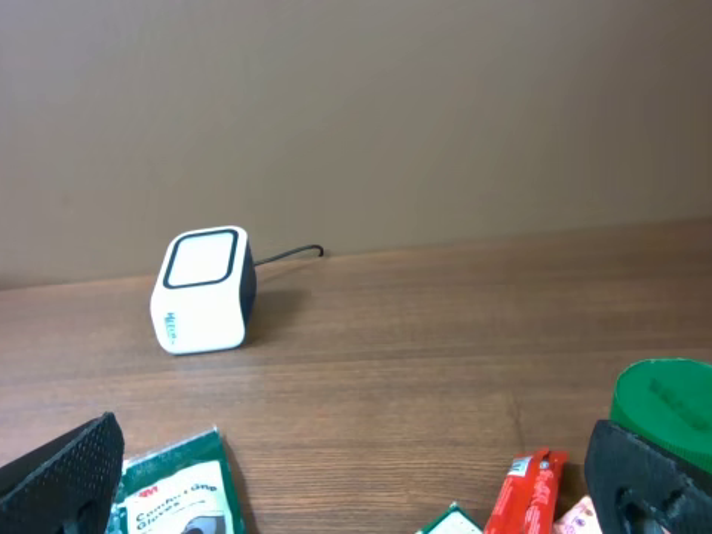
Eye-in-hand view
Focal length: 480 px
> In the wrist view, how should the gripper be shifted to sit in line with the green packet seen at x=175, y=496?
11.0 cm to the left, 17.8 cm down
> What lateral and vertical jog brings the TCP onto the line toward the red packet seen at x=525, y=484?
9.4 cm to the right, 14.7 cm down
> How far does the camera sit from the red packet seen at x=525, y=484?
26.3 cm
